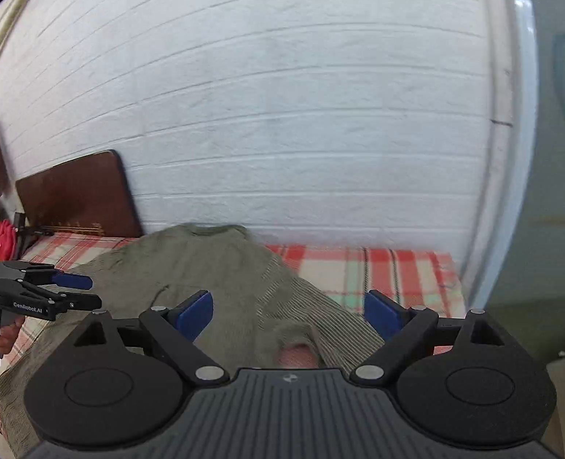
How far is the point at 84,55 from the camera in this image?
45.3cm

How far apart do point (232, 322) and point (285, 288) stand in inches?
3.72

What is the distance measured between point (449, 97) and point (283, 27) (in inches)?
11.94

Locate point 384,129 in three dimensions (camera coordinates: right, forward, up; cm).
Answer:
(17.3, 42.5, 17.1)

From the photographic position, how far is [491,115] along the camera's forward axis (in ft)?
1.14

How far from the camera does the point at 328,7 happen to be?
33.6 centimetres

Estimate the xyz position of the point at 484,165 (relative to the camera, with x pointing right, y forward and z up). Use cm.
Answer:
(37.6, 40.0, 11.9)

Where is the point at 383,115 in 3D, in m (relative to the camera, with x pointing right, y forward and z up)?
(0.169, 0.413, 0.193)

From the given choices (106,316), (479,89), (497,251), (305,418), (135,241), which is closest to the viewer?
(305,418)

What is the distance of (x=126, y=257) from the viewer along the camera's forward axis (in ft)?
1.79

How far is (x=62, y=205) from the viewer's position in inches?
28.24

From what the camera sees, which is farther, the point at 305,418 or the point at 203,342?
the point at 203,342

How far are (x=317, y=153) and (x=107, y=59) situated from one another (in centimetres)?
54.3

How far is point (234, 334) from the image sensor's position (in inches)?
13.88

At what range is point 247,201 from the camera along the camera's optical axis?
0.56 m

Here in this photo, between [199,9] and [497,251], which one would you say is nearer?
[199,9]

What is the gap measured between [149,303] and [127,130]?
1.310ft

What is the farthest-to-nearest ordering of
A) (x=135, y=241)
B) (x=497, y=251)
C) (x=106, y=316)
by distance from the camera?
(x=135, y=241) → (x=497, y=251) → (x=106, y=316)

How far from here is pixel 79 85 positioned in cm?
50.0

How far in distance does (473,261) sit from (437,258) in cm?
14.2

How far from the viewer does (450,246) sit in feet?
1.64

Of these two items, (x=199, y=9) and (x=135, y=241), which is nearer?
(x=199, y=9)

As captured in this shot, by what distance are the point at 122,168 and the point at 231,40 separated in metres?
0.41
